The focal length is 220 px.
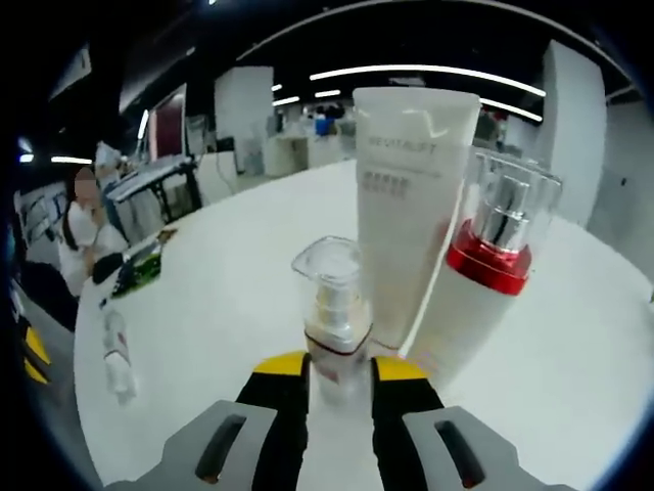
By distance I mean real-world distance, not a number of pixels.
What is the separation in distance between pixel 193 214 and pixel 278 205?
0.775 feet

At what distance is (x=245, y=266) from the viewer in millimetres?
276

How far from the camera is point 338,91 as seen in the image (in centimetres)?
355.9

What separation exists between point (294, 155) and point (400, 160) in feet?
11.663

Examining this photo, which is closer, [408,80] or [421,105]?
[421,105]

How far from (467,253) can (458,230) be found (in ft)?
0.038

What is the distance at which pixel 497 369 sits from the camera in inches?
5.56

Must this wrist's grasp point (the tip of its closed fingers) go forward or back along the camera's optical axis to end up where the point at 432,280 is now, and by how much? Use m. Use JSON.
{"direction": "back", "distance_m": 0.030}

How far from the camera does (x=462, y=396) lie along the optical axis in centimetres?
12.9

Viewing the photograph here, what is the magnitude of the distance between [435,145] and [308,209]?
1.249ft

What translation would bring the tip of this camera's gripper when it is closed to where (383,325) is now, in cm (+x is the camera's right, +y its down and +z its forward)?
(1.6, -1.1, 0.3)

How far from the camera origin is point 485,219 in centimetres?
6.8

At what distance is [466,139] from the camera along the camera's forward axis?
64 mm

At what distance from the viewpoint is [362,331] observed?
0.084 meters

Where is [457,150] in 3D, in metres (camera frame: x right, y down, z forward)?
(0.044, -0.040, 0.067)

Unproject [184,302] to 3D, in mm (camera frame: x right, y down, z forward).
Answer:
(-195, 57, 215)

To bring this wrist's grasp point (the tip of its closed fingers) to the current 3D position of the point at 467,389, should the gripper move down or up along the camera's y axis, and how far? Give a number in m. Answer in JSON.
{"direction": "down", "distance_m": 0.056}

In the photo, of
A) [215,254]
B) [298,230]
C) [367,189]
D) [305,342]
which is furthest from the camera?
[298,230]

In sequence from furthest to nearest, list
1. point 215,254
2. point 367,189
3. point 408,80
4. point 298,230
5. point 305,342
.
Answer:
point 408,80 > point 298,230 > point 215,254 > point 305,342 > point 367,189

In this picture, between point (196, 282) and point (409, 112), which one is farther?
point (196, 282)

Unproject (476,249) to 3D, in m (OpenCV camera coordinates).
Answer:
(0.052, -0.003, 0.071)

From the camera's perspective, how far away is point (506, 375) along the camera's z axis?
0.437 ft

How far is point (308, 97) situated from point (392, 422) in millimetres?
4939

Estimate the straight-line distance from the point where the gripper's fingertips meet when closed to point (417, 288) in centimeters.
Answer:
5.3

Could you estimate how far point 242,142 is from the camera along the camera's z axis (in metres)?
3.426

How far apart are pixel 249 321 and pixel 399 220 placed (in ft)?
0.588

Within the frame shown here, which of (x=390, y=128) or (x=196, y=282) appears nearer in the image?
(x=390, y=128)
